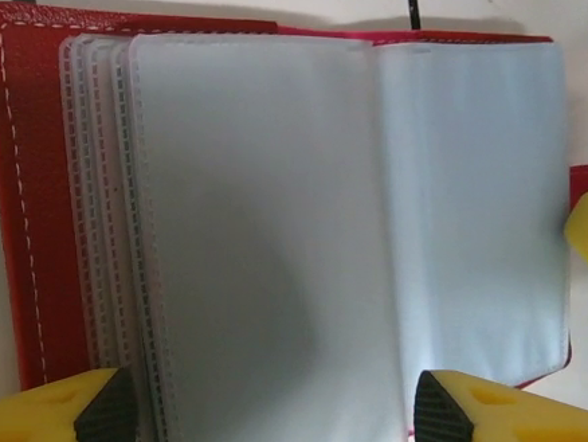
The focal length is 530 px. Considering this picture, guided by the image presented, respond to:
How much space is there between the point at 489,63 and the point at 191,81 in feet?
0.285

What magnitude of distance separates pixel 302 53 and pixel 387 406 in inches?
3.16

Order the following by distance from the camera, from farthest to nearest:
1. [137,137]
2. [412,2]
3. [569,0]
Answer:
[569,0], [412,2], [137,137]

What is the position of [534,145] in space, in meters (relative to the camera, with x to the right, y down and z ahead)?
(0.068, -0.021, 0.153)

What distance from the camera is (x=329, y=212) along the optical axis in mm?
112

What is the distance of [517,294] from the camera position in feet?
0.507

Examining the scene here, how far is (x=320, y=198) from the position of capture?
11.0cm

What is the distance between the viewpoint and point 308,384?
0.361ft

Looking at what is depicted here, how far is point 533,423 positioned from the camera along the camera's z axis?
7.4 cm

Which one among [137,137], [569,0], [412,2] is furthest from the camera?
[569,0]

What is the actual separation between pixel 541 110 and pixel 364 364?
0.091 m

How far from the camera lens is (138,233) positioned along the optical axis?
0.294 ft

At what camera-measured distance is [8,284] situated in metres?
0.087

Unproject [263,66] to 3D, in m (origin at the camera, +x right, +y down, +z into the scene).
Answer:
(-0.006, -0.029, 0.100)

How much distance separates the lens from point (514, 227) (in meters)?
0.151

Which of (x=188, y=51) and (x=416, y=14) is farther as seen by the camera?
(x=416, y=14)

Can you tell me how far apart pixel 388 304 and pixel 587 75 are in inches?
5.31

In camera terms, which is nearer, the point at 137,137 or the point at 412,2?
the point at 137,137

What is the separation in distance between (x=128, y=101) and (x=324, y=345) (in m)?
0.063

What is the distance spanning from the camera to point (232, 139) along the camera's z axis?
0.097 m

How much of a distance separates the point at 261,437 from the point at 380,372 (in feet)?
0.107

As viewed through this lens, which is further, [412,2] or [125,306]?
[412,2]

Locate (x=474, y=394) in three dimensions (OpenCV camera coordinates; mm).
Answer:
(27, 26, 82)
